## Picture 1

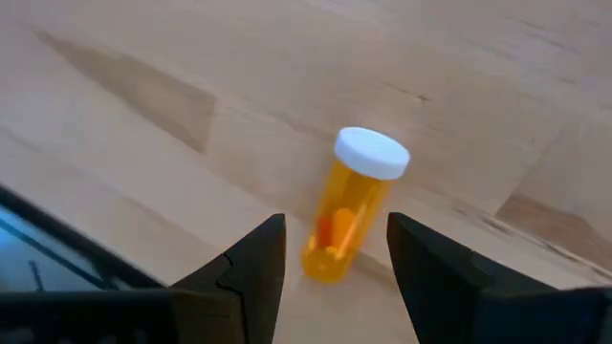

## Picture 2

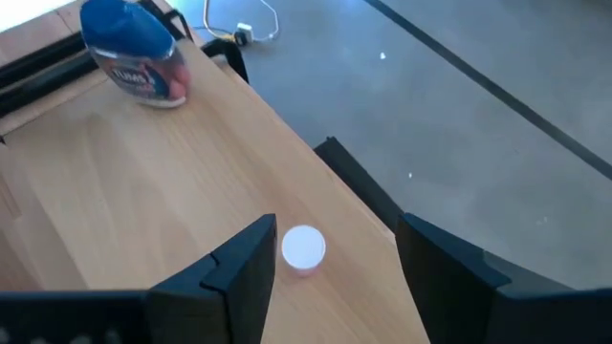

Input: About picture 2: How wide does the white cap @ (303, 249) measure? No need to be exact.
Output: Around 28 millimetres, I'd say.
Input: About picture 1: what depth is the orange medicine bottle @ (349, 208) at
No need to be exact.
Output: About 125 millimetres.
